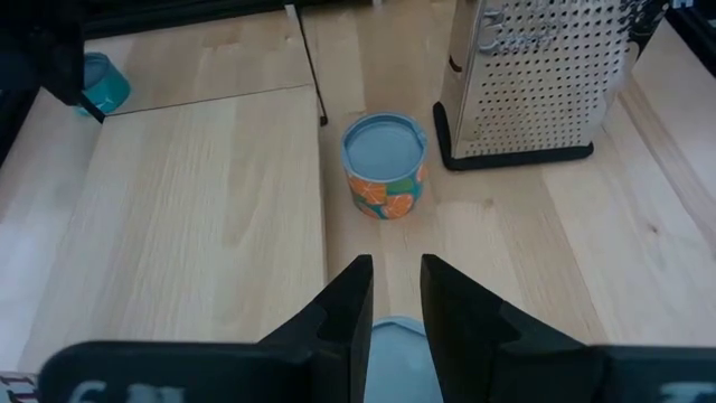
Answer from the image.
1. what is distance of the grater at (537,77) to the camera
Roughly 24.4 centimetres.
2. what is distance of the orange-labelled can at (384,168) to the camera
Roughly 26.4 centimetres.
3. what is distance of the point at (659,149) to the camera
Roughly 30.5 centimetres.
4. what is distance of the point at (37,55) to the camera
Roughly 26.6 centimetres.
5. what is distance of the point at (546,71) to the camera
Roughly 24.1 centimetres.
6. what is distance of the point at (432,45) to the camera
Roughly 40.0 centimetres.
